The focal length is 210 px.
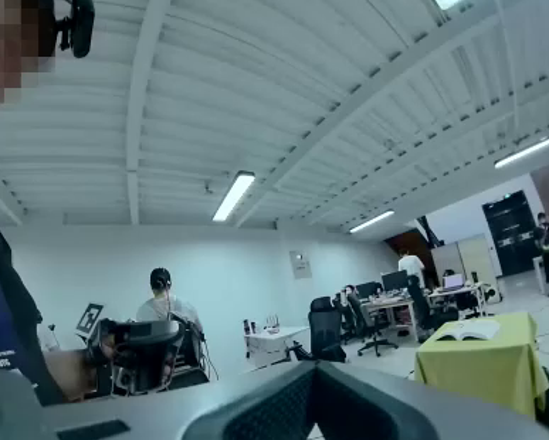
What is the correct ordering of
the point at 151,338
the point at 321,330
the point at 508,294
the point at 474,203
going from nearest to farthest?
the point at 151,338, the point at 321,330, the point at 508,294, the point at 474,203

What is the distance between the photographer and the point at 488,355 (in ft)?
1.792

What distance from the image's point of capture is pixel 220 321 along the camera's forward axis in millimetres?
3231

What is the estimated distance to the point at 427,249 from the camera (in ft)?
18.818

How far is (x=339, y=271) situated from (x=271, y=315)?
2.073 metres

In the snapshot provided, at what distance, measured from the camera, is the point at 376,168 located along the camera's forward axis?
3.200m

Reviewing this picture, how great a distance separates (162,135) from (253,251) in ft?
8.342

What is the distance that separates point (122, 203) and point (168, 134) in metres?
1.445

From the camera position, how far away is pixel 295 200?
13.227 ft

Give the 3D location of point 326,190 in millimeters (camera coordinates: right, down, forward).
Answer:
(926, -538, 3791)

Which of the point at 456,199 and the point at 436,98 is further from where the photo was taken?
the point at 456,199

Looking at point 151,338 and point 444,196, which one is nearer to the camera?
point 151,338

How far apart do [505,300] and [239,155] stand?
227.52 inches

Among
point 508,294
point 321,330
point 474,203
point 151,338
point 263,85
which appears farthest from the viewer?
point 474,203

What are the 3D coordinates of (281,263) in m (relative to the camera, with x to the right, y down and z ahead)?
(0.132, 0.861, 4.239)

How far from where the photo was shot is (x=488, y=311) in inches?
101.02

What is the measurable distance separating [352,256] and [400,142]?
3360mm

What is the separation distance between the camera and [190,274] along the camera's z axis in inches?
132.34

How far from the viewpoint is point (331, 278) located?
4.607 metres

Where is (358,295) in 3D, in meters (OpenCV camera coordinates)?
(1.388, 1.255, 3.228)

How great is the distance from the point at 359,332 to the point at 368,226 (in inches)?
112.84

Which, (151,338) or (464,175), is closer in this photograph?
(151,338)

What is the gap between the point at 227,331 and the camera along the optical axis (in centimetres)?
320.4
